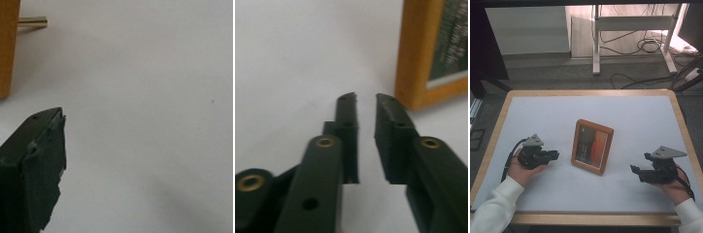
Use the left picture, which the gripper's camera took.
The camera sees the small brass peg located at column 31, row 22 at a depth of 230 millimeters.
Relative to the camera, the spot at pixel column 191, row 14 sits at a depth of 226 millimeters.
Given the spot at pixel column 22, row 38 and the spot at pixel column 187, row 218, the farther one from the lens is the spot at pixel column 22, row 38.
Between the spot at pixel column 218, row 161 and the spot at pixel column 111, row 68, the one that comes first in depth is the spot at pixel column 218, row 161.
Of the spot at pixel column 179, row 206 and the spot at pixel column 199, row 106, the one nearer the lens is the spot at pixel column 179, row 206.
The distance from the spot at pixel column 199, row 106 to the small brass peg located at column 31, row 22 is 144 millimeters.
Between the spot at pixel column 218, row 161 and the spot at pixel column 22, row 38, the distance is 169 millimeters.
